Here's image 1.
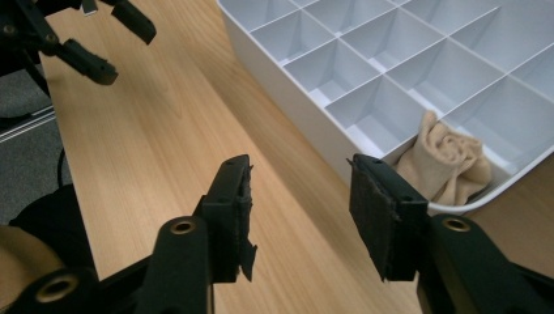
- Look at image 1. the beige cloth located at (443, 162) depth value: 0.182 m
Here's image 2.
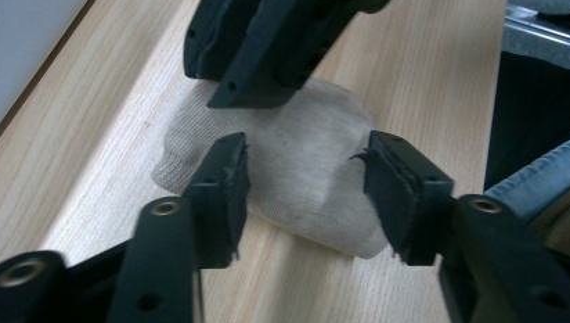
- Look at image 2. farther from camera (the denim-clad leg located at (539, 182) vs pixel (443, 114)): the denim-clad leg located at (539, 182)
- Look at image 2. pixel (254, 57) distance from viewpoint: 0.072 m
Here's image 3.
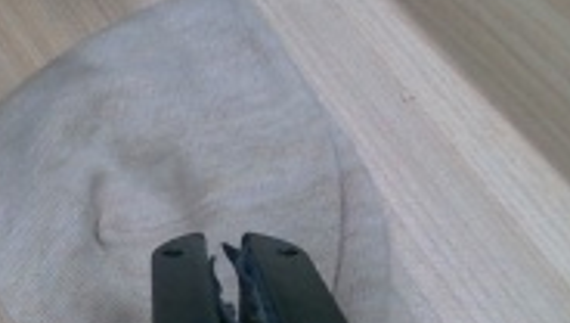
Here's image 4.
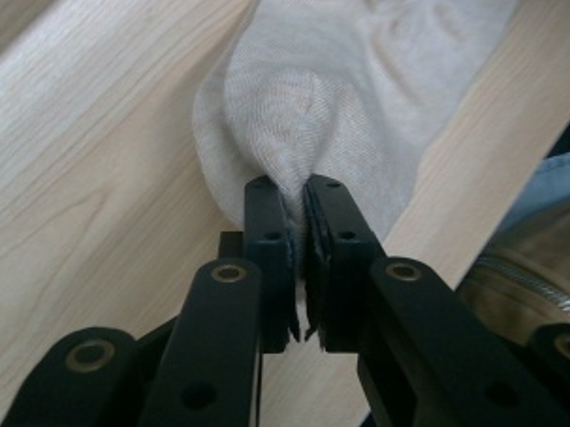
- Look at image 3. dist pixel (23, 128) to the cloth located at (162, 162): 0.036 m
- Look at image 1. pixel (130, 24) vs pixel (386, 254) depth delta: 0.194 m
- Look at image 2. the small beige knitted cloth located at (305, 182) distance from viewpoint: 0.108 m
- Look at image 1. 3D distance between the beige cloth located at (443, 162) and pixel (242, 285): 0.171 m
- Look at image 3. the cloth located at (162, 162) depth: 0.154 m
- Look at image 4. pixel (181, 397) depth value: 0.050 m
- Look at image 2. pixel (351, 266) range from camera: 0.125 m
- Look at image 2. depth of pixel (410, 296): 0.122 m
